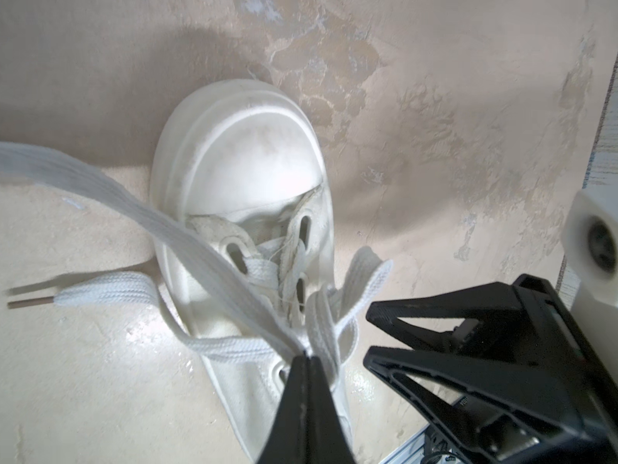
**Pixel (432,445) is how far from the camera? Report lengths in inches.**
Around 15.7 inches.

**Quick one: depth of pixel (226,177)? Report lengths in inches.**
Around 4.4 inches.

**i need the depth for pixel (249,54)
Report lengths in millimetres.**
Around 146 millimetres.

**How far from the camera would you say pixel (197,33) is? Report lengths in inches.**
Around 5.2 inches.

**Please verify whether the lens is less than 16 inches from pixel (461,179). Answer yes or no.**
Yes.

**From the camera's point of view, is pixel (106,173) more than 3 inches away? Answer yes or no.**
Yes.

